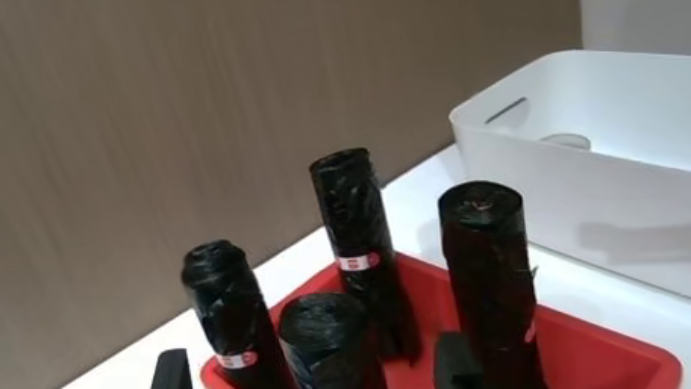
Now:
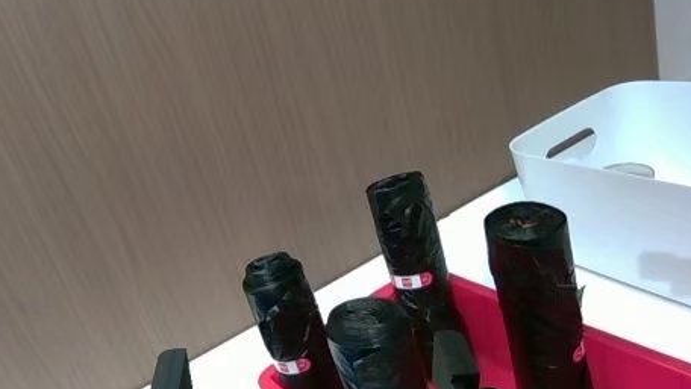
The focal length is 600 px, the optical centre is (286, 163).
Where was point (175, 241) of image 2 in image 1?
[102, 225]
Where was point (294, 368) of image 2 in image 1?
[239, 362]
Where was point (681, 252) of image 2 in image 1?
[619, 223]
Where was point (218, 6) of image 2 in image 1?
out of view
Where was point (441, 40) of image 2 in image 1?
[378, 6]
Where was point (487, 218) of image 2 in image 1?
[441, 200]
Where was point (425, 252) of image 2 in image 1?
[371, 232]
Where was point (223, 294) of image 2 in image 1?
[154, 278]
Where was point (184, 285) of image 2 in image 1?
[113, 271]
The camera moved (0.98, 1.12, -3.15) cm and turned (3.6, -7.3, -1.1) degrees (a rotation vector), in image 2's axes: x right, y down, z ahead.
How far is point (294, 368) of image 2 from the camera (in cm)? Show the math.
Same point in image 1: (239, 362)
Lens distortion: small
Without the rotation = (239, 362) rotated by (-3.6, 7.3, 1.1) degrees = (311, 404)
Shift in y = 404 - 368 = 36 px
Pixels from centre = 404 - 163 = 241 px
Depth = (focal length * move down - pixels from centre * move ahead) / shift = (600 * 1.12 - 241 * (-3.15)) / 36 = (672 - (-759.15)) / 36 = 1431.15 / 36 = 39.8 cm
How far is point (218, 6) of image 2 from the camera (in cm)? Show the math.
Same point in image 1: out of view, so can't triangulate
Depth ~ 54.5 cm
